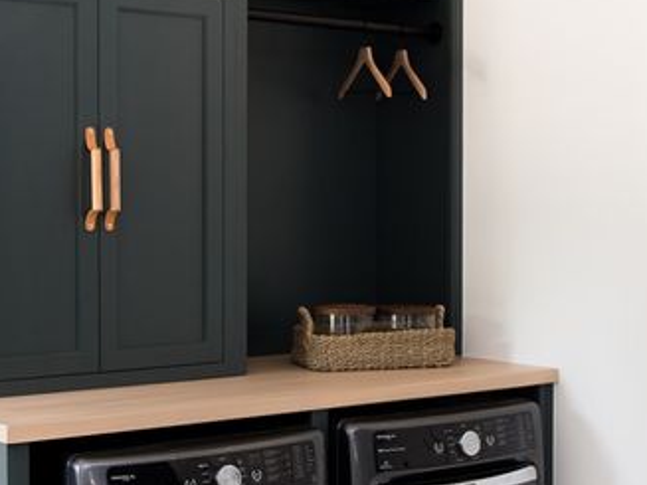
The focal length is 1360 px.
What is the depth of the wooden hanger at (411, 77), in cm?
376.4
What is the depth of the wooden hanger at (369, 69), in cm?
373.8
